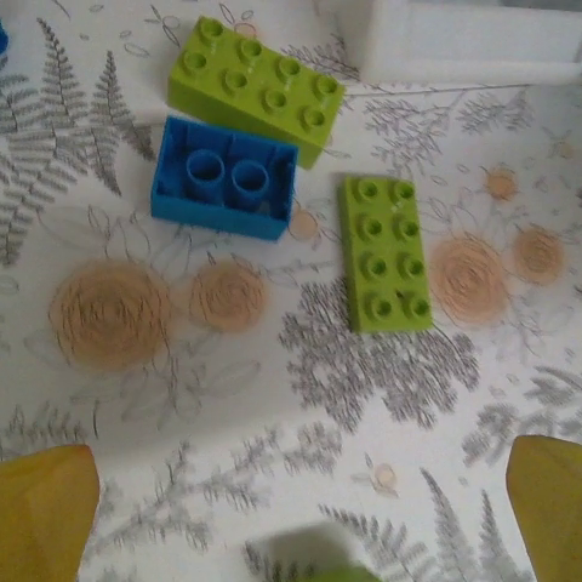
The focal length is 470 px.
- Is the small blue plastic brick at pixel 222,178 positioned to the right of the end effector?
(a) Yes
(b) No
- (b)
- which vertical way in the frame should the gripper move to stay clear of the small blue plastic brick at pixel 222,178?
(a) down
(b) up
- (a)
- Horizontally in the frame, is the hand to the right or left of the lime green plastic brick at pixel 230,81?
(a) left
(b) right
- (b)
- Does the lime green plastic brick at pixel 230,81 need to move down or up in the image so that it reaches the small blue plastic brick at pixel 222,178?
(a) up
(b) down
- (b)
